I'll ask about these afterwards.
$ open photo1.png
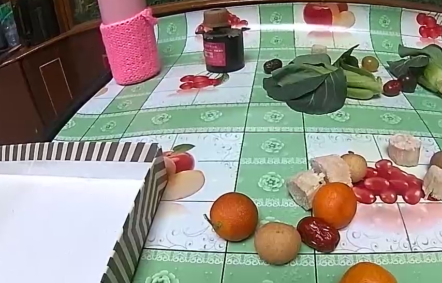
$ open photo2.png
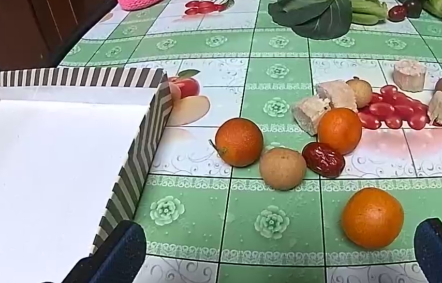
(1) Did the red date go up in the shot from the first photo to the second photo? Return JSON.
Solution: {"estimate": "yes"}
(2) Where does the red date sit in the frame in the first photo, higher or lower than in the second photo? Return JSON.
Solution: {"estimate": "lower"}
